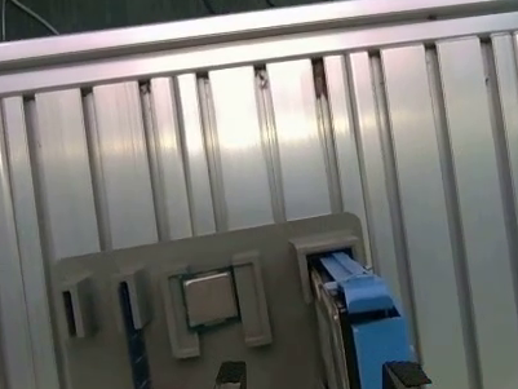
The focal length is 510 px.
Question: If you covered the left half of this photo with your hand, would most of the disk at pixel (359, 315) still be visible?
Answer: Yes

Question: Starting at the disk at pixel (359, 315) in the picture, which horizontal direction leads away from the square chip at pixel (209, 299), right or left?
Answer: Right

